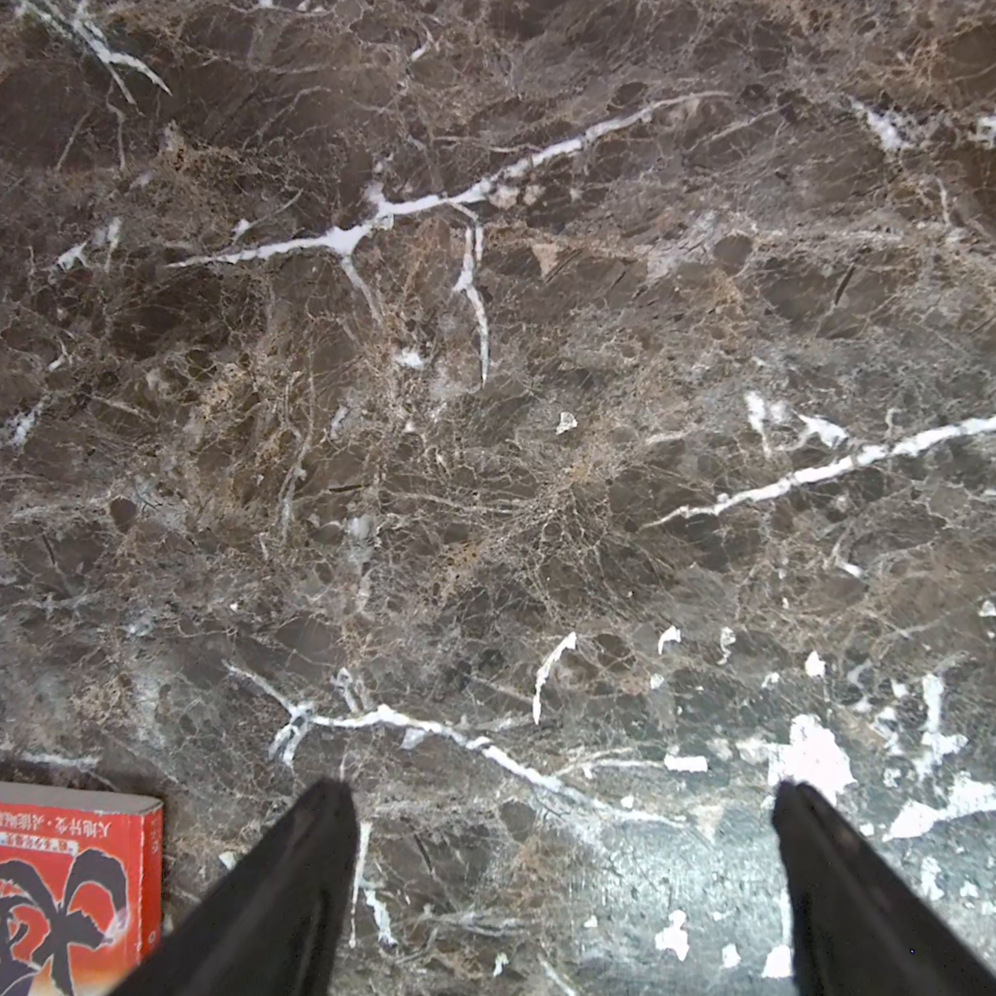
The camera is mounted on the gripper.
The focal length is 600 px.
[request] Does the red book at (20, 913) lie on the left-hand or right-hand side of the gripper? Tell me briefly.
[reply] Relative to the gripper, the red book at (20, 913) is on the left.
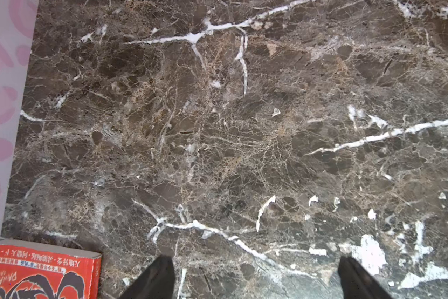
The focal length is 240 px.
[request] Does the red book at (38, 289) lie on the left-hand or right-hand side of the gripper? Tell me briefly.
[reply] Relative to the gripper, the red book at (38, 289) is on the left.
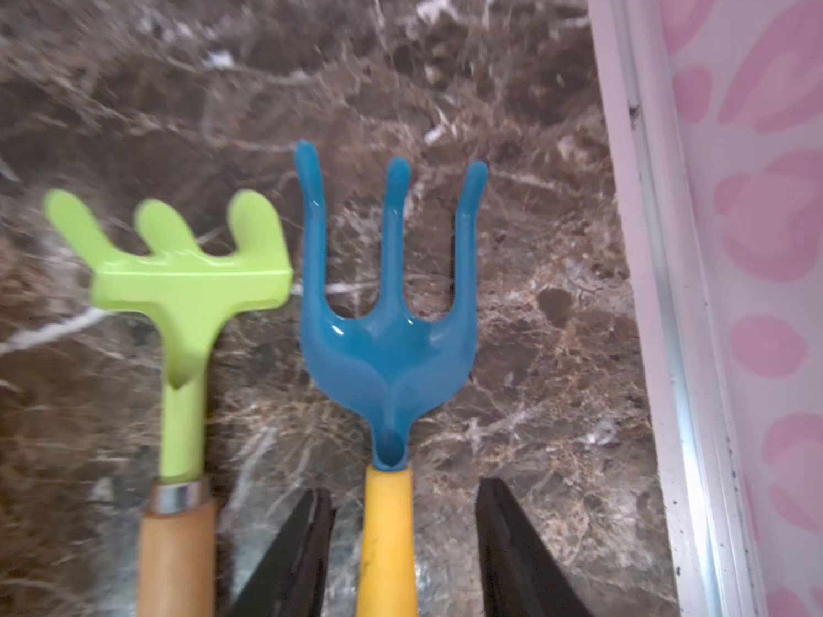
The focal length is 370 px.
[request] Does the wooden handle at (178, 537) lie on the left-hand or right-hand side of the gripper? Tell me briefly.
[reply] Relative to the gripper, the wooden handle at (178, 537) is on the left.
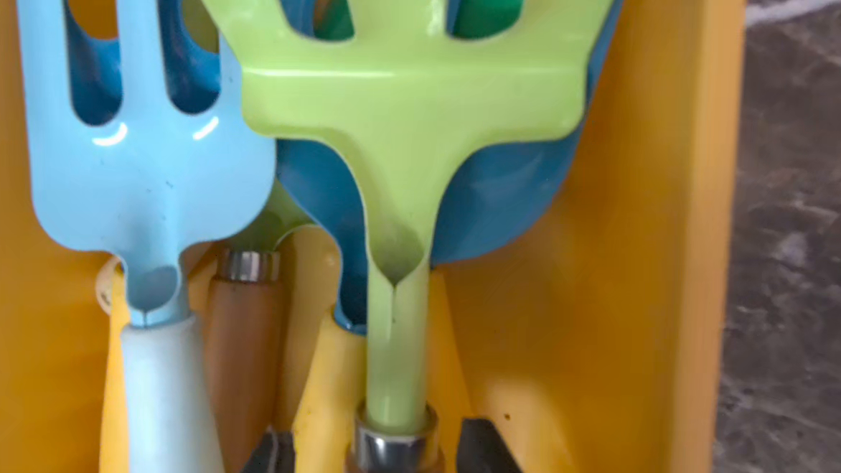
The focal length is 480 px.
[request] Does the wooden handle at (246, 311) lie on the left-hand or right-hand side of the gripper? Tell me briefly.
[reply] Relative to the gripper, the wooden handle at (246, 311) is on the left.
